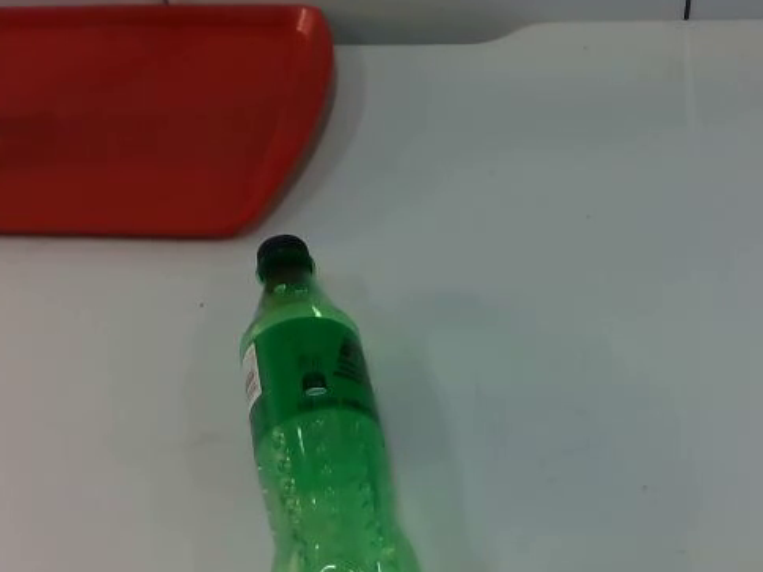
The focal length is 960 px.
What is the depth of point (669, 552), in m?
0.439
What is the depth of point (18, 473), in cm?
48.9
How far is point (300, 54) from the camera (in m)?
0.718
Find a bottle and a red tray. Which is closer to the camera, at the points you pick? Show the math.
Bottle: at (342, 547), depth ≈ 37.0 cm
Red tray: at (136, 122), depth ≈ 67.7 cm
Comparison: 37.0 < 67.7
Closer: bottle
